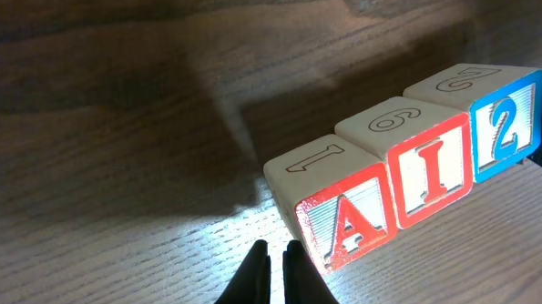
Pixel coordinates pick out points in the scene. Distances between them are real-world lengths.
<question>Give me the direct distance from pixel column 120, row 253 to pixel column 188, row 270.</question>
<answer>1.0 inches</answer>
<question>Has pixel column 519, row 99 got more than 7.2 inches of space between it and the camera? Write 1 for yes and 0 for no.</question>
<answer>0</answer>
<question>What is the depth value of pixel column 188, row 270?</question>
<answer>4.3 inches</answer>
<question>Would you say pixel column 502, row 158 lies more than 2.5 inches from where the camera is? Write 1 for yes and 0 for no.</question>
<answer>1</answer>
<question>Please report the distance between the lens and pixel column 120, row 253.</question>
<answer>3.9 inches</answer>
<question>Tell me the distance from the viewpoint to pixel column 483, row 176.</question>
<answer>3.8 inches</answer>
